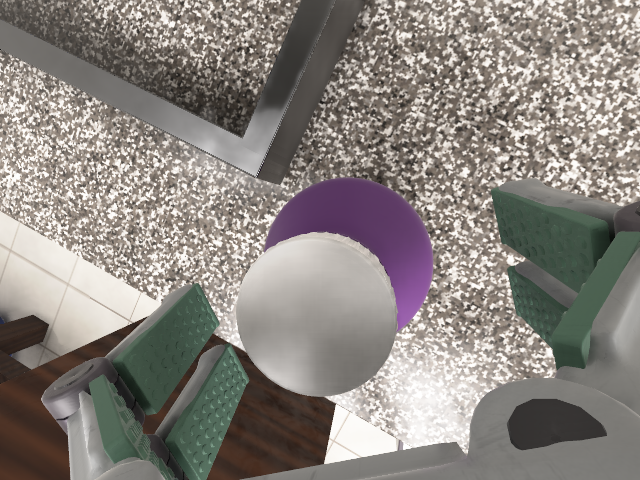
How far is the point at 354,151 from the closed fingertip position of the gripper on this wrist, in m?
0.274

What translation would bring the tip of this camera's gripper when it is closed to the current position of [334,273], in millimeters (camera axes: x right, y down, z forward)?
(-9, -14, -47)

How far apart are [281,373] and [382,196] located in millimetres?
96

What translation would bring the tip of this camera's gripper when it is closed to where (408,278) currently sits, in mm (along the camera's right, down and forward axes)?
(25, -6, 14)

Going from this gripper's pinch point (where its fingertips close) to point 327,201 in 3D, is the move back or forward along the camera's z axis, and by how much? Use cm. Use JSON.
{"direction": "forward", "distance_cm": 2.0}

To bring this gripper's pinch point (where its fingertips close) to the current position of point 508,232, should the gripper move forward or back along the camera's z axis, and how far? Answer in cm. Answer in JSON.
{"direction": "back", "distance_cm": 2.2}

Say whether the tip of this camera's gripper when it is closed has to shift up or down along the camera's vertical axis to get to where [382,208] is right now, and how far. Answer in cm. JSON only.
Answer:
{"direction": "up", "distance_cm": 3.6}

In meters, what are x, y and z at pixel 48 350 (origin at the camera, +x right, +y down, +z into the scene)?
(-1.315, 0.535, 1.570)

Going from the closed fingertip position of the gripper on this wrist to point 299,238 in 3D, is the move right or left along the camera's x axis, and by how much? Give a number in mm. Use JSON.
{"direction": "left", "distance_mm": 18}

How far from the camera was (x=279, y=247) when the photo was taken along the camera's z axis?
8.2cm

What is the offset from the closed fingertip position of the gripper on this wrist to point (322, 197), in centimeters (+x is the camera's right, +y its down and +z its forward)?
(-1.2, -4.2, 2.4)

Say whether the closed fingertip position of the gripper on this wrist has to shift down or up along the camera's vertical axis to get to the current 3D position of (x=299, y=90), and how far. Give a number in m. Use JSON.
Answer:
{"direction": "up", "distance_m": 0.162}

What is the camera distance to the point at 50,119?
17.00 inches

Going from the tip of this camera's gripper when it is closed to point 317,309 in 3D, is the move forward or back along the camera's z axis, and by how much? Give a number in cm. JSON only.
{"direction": "back", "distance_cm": 4.5}

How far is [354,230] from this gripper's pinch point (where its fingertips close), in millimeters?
26

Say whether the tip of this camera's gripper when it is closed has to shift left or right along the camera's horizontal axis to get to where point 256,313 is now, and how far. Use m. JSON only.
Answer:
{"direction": "left", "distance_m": 0.029}

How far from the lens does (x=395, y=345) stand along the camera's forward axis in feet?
1.249

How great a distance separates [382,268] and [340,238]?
0.014m

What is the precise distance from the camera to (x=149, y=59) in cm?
40.1
